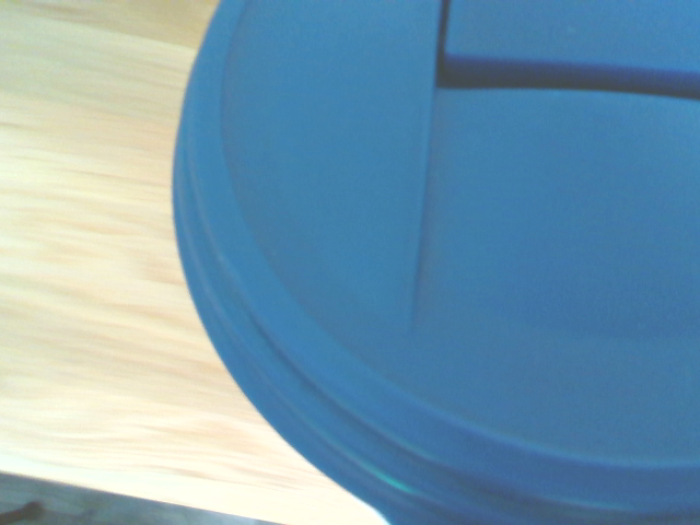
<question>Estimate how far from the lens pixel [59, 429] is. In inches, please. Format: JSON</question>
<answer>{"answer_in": 13.9}</answer>
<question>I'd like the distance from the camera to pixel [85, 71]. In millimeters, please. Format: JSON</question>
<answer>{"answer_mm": 391}</answer>
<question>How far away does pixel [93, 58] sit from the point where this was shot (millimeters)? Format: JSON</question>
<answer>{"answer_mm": 393}</answer>
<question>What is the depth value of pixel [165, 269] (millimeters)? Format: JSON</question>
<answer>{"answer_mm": 374}</answer>
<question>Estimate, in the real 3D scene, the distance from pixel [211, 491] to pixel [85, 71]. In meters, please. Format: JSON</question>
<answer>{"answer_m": 0.250}</answer>
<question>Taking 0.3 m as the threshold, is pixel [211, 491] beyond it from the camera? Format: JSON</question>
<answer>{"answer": true}</answer>
